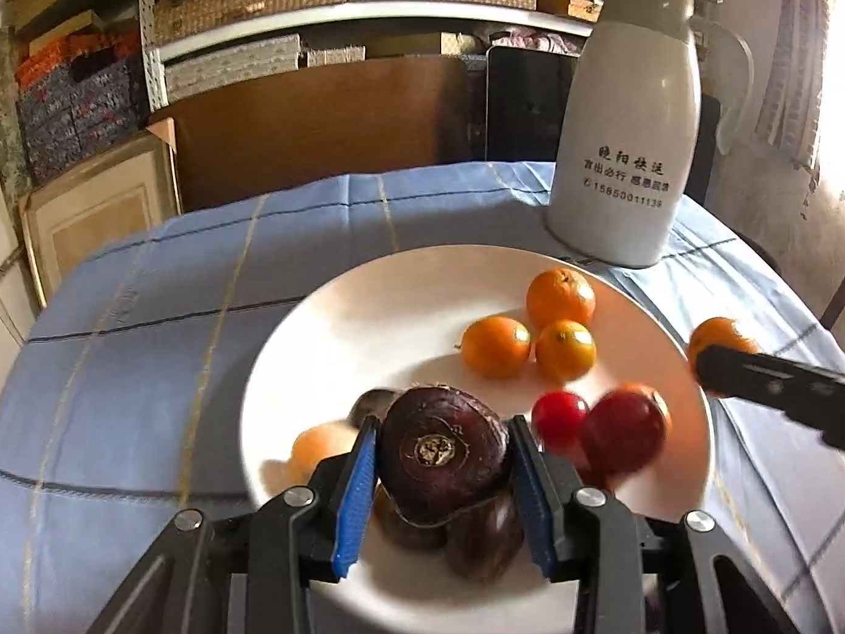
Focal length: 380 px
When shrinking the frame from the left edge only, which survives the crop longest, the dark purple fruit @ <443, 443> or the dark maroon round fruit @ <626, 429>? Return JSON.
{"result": "the dark maroon round fruit"}
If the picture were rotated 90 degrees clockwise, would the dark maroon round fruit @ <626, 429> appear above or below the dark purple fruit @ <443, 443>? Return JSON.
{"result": "below"}
